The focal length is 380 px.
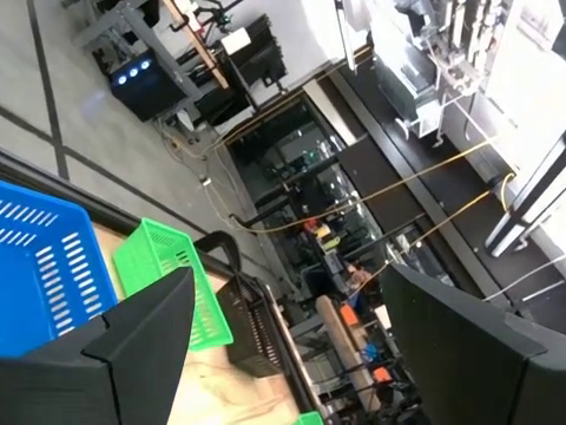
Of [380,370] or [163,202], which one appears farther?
[163,202]

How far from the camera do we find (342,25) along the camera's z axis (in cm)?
452.7

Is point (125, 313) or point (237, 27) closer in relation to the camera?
point (125, 313)

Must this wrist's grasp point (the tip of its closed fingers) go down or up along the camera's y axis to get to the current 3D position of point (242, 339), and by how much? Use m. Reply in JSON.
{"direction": "down", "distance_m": 0.173}

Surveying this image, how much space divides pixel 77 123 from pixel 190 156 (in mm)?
1966

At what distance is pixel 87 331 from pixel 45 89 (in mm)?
2769

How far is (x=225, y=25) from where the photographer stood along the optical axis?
4036mm

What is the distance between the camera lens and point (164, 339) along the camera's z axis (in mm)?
79

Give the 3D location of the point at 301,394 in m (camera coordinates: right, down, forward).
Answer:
(0.035, 0.367, 0.768)

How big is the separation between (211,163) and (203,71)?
1.309m

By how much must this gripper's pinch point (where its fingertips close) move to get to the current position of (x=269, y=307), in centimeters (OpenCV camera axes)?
(-3.5, 19.8, 76.6)

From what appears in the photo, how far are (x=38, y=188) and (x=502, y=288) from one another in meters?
4.926

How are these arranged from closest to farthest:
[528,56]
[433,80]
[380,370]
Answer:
[380,370], [528,56], [433,80]

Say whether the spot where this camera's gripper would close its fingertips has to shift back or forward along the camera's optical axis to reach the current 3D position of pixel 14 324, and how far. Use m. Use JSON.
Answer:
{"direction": "forward", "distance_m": 0.146}

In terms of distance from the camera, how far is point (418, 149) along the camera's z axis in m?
4.718

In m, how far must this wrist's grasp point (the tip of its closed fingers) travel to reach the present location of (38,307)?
0.264

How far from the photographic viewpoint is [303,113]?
4.926m

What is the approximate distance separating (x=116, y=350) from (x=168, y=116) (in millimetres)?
4178

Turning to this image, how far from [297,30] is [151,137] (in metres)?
2.127

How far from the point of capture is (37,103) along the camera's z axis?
2.118m

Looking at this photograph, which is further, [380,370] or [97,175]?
[97,175]

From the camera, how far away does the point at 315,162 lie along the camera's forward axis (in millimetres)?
4776

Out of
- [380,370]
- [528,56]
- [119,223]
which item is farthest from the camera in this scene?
[528,56]

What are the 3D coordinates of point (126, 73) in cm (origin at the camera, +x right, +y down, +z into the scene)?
(-140.1, -124.0, 331.4)

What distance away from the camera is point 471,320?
7.2cm

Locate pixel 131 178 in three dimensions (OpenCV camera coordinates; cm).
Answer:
(-112.1, -24.8, 274.0)

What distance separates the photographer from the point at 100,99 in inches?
118.67
